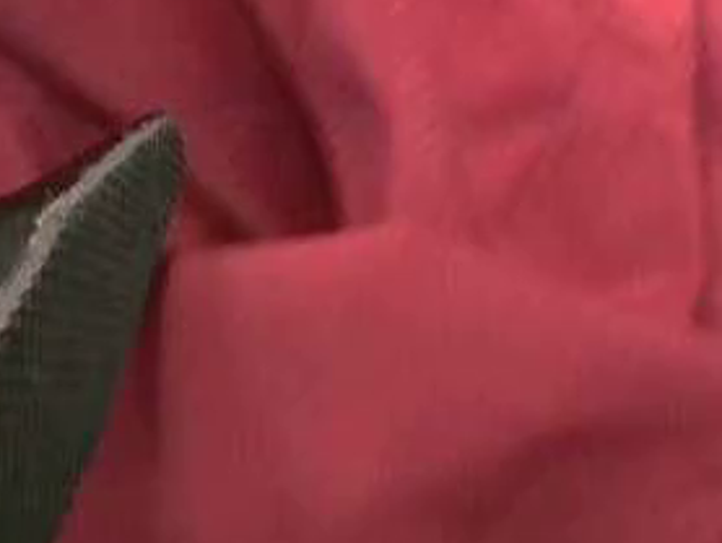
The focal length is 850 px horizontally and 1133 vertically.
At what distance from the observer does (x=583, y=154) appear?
0.194 meters

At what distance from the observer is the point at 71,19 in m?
0.171

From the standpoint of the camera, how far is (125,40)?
0.176 m

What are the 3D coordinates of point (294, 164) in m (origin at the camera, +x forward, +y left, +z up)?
(0.180, 0.014, 0.017)

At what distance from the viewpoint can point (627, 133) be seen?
0.198 m

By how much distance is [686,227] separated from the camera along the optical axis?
19.9 cm

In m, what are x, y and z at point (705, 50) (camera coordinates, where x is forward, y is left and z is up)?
(0.226, -0.097, 0.046)

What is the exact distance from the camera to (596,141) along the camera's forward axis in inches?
7.67

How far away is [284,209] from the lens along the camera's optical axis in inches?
6.94

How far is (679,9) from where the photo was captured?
220 millimetres

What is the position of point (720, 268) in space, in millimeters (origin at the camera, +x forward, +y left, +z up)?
(204, -90, 0)

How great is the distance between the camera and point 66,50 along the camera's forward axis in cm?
17.2
